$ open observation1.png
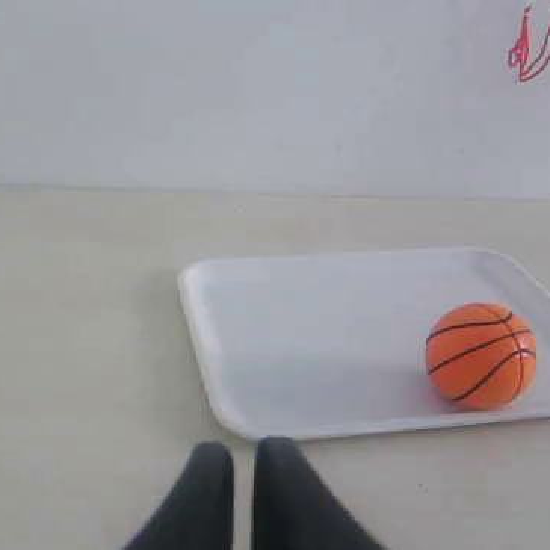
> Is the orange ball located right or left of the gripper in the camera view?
right
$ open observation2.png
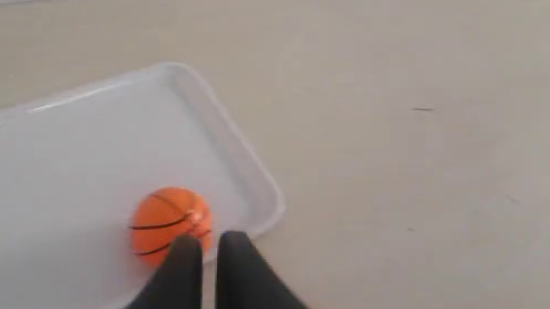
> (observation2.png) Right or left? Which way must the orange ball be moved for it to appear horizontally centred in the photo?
right
